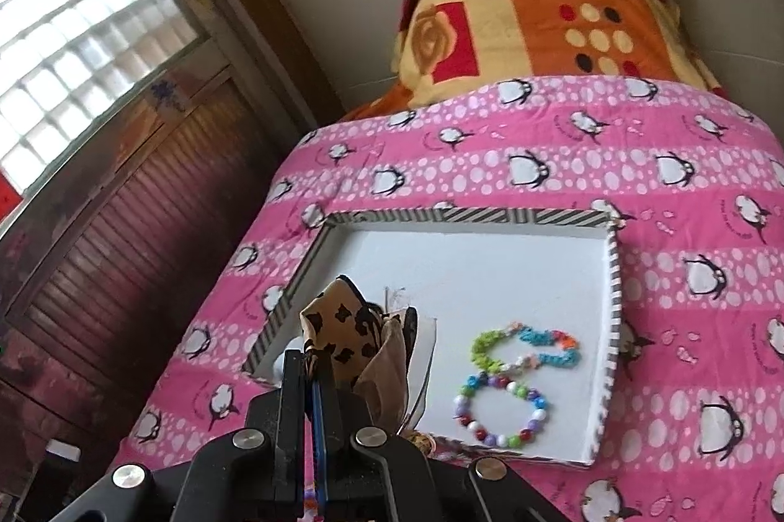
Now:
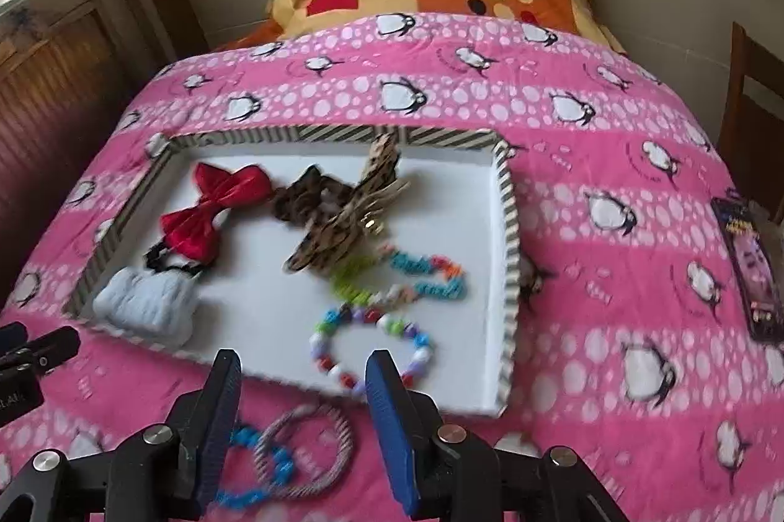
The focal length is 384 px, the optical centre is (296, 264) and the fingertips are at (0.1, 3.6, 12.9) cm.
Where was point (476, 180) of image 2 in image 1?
[592, 255]
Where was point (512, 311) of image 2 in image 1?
[610, 376]
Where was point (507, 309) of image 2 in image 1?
[607, 374]
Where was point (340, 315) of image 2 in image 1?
[479, 381]
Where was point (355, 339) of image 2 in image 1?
[489, 400]
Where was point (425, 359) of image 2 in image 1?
[542, 417]
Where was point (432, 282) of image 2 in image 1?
[552, 352]
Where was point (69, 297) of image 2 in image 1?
[245, 357]
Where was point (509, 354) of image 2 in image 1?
[603, 414]
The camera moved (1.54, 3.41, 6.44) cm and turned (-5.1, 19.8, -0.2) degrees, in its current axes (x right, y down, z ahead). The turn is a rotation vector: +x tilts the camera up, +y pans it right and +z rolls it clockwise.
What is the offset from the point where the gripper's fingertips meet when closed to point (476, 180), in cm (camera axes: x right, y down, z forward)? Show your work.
Same point in image 1: (592, 255)
Lens distortion: too large to triangulate
Depth ≈ 29.4 cm
Right of the camera ≈ 15.2 cm
Down from the camera ≈ -7.1 cm
From the fingertips = (right, down, depth) − fingertips = (15.2, -7.1, 29.4) − (0.1, 3.6, 12.9) = (15.1, -10.7, 16.5) cm
Between the fingers? no
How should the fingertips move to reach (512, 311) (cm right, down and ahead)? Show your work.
Same point in image 1: (610, 376)
Lens distortion: too large to triangulate
Depth ≈ 19.3 cm
Right of the camera ≈ 12.3 cm
Down from the camera ≈ 2.7 cm
From the fingertips = (right, down, depth) − fingertips = (12.3, 2.7, 19.3) − (0.1, 3.6, 12.9) = (12.2, -0.9, 6.4) cm
Between the fingers? no
